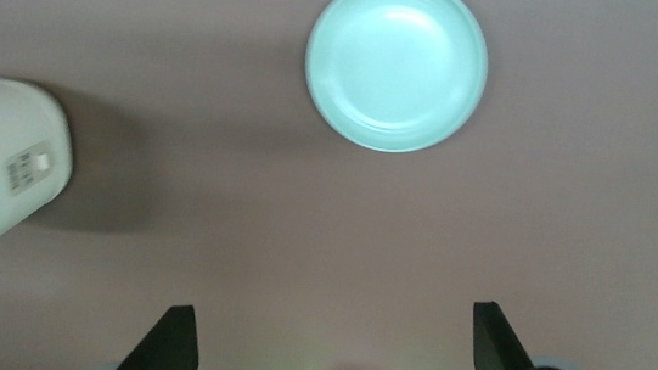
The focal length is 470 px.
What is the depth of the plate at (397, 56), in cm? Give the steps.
Actual size: about 20.5 cm
Edge pixels: (305, 63), (487, 63)
Size in the image = 487 - 305 = 182 px
Distance = focal length * actual size / size in the image = 470 * 20.5 / 182 = 52.9 cm
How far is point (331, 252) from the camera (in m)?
0.629
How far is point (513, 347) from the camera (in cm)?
10.9
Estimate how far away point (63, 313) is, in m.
0.667
